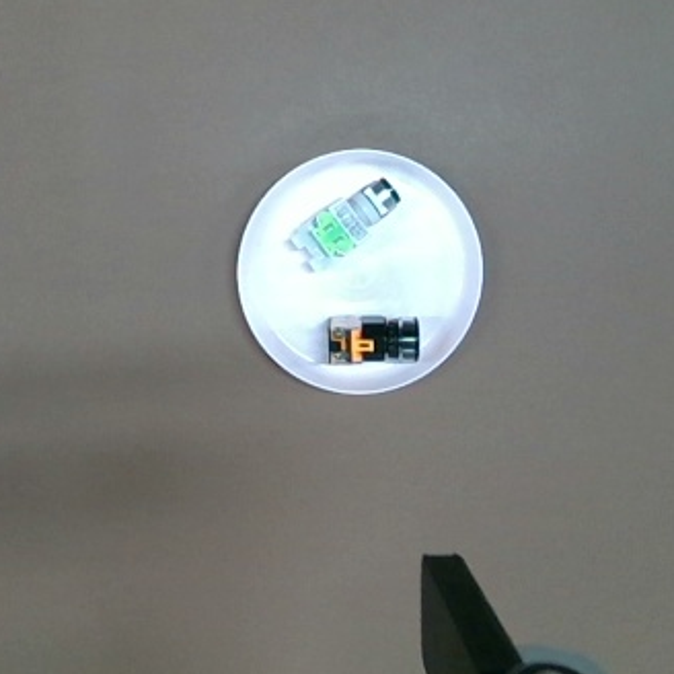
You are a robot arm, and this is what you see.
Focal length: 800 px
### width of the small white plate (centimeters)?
Approx. 18.5 centimetres

